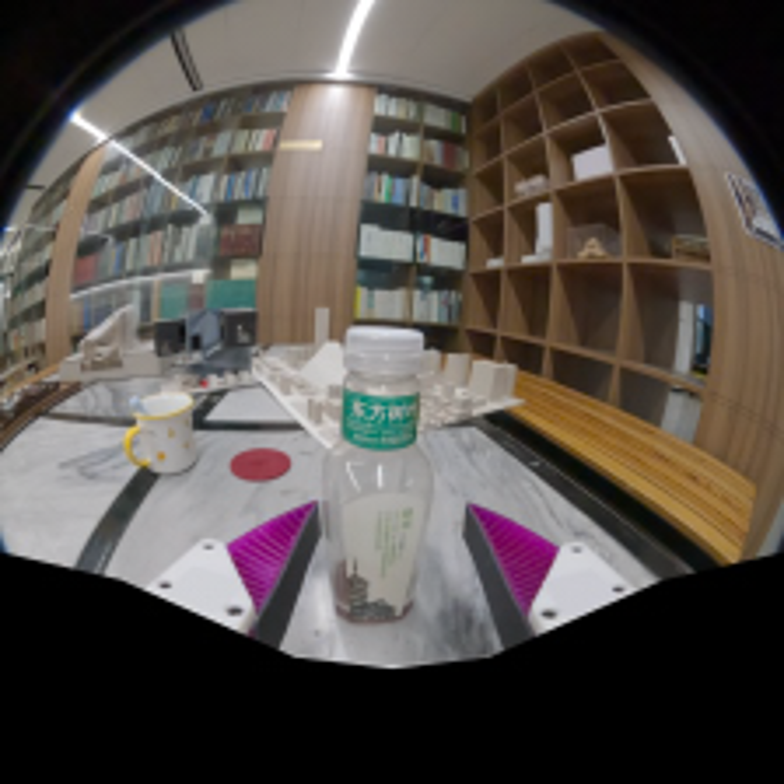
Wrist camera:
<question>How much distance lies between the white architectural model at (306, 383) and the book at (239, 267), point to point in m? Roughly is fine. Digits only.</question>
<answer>1.96</answer>
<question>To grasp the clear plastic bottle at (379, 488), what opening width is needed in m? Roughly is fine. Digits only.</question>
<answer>0.05</answer>
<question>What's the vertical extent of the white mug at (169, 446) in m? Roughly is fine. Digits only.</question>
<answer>0.09</answer>
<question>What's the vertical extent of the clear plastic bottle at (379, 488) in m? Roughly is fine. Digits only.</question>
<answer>0.21</answer>
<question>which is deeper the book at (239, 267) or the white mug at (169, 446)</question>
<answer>book</answer>
